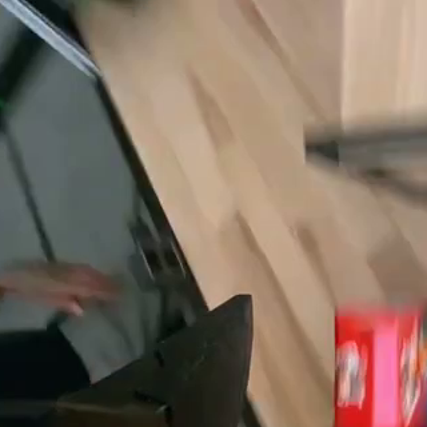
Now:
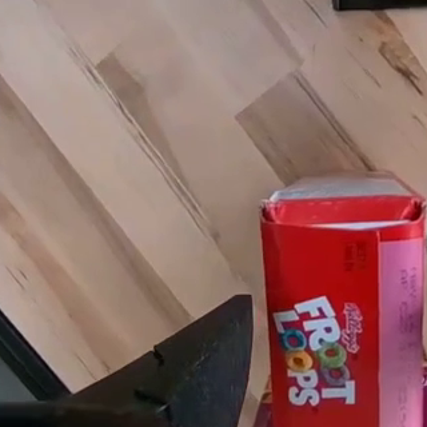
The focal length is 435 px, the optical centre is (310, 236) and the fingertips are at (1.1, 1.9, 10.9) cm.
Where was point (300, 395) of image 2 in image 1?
[350, 395]
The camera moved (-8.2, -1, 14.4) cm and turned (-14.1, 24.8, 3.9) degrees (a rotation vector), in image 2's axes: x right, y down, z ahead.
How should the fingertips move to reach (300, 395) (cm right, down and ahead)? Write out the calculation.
In image 1: (350, 395)
Lens distortion: small
Without the rotation = (350, 395) rotated by (14.1, -24.8, -3.9) degrees = (165, 289)
Disparity in x = 165 - 300 = -135 px
Pixels from centre = 165 - 310 = -145 px
Depth = (focal length × move right - pixels from centre × move ahead) / disparity = (435 × (-8.2) - (-145) × 14.4) / (-135) = (-3567 - (-2088)) / (-135) = -1479 / (-135) = 11.0 cm
Right of the camera = (x - centre x) × depth / focal length = (300 - 310) × 11.0 / 435 = -0.3 cm
Down from the camera = (y - centre y) × depth / focal length = (395 - 236) × 11.0 / 435 = 4.0 cm
Offset = (right, down, depth) - fingertips = (-0.3, 4.0, 11.0) - (1.1, 1.9, 10.9) = (-1.4, 2.1, 0.1) cm
Between the fingers? no
